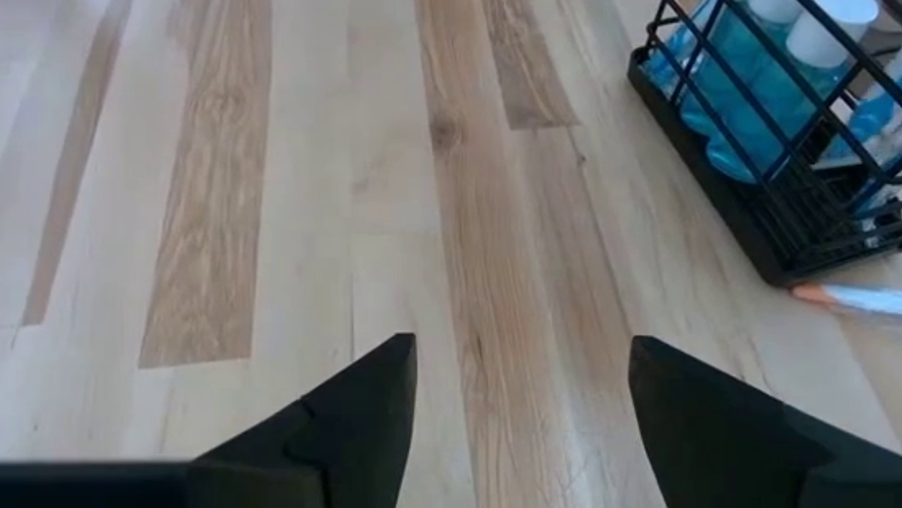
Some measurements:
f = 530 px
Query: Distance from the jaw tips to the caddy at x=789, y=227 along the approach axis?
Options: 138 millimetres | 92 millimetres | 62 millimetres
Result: 138 millimetres
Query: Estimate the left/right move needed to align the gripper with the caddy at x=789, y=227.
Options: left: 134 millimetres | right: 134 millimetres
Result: right: 134 millimetres
